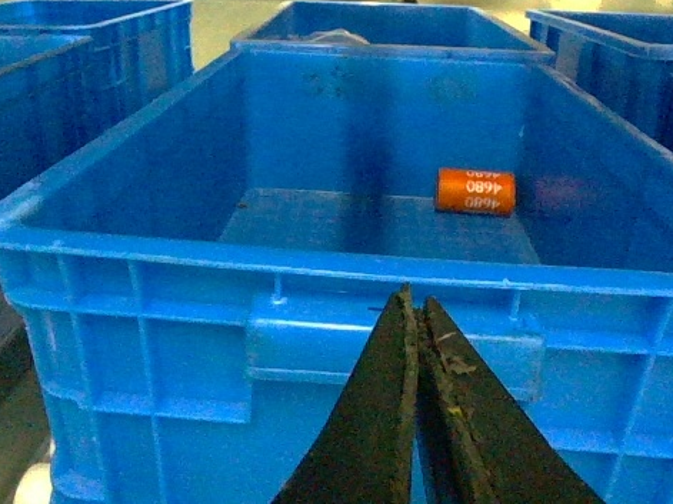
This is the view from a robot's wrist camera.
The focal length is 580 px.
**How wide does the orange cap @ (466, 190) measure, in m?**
Probably around 0.042 meters.

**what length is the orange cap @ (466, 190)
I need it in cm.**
7.8 centimeters or so.

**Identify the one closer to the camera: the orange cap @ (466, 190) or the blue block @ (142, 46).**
It's the orange cap.

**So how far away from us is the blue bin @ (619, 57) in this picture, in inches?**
About 26.7 inches from the camera.

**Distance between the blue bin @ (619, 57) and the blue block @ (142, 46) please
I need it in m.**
I get 0.632 meters.

